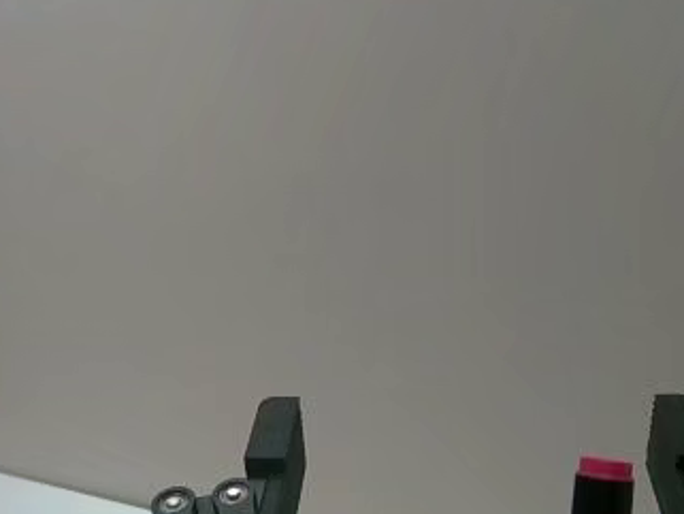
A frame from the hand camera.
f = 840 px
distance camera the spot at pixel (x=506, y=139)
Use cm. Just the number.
36.4
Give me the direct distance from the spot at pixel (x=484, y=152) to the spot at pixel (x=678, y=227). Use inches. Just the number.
3.6
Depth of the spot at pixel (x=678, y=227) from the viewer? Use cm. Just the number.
32.3
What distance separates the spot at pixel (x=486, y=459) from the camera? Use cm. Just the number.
41.6
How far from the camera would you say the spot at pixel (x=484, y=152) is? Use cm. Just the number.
37.3
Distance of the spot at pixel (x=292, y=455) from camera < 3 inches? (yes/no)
no
